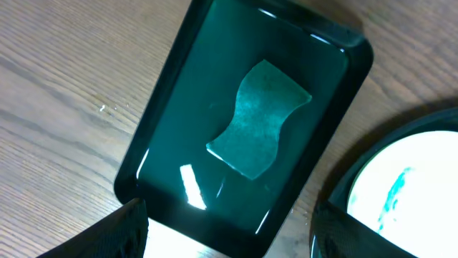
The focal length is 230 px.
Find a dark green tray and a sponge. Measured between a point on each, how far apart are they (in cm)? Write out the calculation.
Dark green tray: at (208, 65), depth ~ 27.2 cm
Sponge: at (261, 118), depth ~ 25.1 cm
Difference across the image ~ 8.6 cm
Depth difference = 27.2 - 25.1 = 2.1 cm
Straight-line distance = sqrt(difference across the image**2 + depth difference**2) = sqrt(8.6**2 + 2.1**2) = 8.9 cm
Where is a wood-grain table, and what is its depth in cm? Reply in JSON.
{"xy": [58, 94], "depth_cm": 28.7}
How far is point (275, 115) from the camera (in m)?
0.251
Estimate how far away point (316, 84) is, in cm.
26.9
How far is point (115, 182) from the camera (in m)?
0.258
